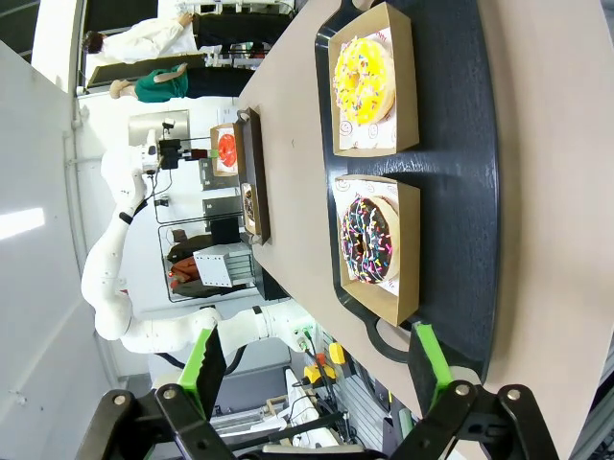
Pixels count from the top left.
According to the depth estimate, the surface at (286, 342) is 4 feet from the camera.
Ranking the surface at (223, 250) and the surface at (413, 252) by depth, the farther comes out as the surface at (223, 250).
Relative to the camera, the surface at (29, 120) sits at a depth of 7 feet.
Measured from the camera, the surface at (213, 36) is 6 feet away.
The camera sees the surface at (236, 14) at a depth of 6 feet.
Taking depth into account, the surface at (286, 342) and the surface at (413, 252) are 3 feet apart.
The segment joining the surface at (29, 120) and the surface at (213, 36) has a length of 6 feet.
